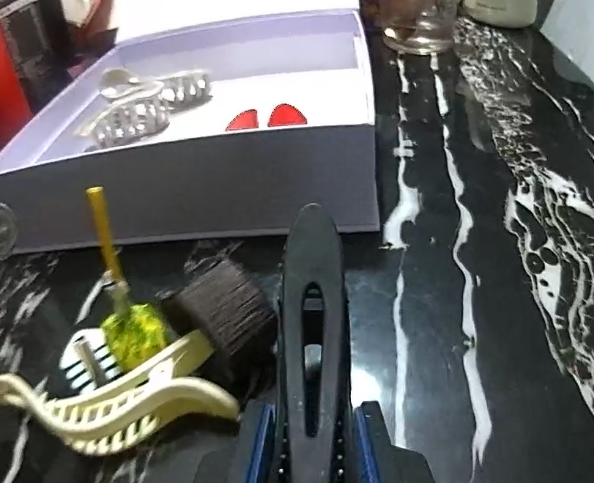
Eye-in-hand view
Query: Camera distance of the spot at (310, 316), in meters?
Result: I'd estimate 0.125 meters.
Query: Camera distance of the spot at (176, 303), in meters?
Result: I'd estimate 0.148 meters.
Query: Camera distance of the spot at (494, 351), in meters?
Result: I'd estimate 0.161 meters.
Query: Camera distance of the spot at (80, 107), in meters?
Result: I'd estimate 0.320 meters.
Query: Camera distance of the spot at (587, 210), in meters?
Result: I'd estimate 0.217 meters.
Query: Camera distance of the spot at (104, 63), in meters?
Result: I'd estimate 0.352 meters.
